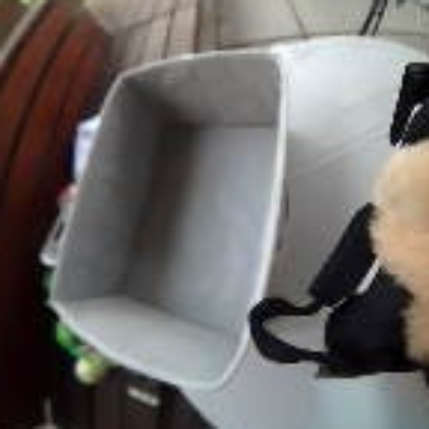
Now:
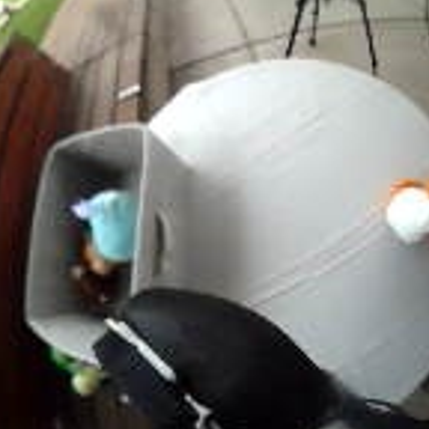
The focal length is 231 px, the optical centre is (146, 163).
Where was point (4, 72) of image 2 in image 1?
[43, 24]
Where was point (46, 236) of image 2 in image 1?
[97, 191]
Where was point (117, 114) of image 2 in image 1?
hidden
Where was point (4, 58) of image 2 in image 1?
[45, 9]
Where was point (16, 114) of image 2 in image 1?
[51, 68]
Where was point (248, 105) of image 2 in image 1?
[349, 76]
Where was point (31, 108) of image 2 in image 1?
[67, 64]
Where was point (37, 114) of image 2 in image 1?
[73, 72]
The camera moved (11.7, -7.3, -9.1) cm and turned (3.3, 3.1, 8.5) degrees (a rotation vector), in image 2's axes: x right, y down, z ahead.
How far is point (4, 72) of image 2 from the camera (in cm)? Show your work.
In image 1: (43, 24)
Lens distortion: too large to triangulate
Depth ≈ 114.7 cm
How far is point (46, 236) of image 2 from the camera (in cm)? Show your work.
In image 1: (97, 191)
Lens distortion: too large to triangulate
Depth ≈ 42.8 cm
